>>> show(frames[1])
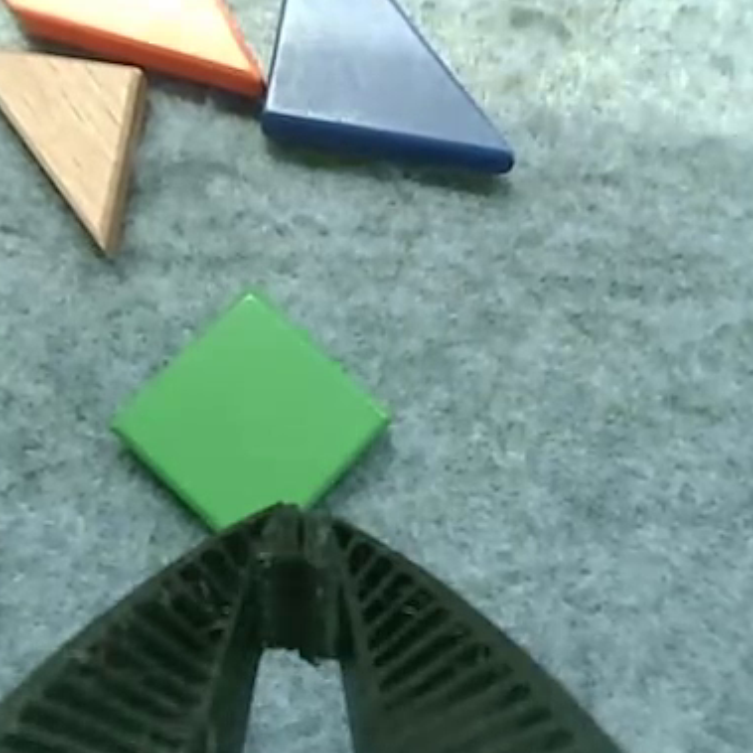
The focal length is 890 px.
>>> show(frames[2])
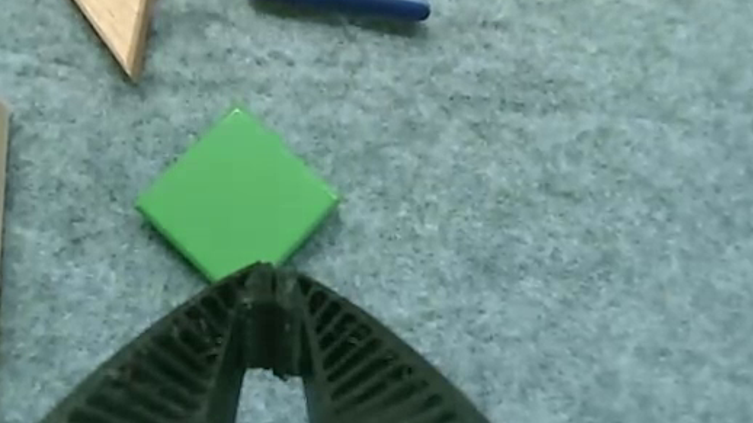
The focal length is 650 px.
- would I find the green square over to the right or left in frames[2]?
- Left.
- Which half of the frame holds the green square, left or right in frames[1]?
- Left.
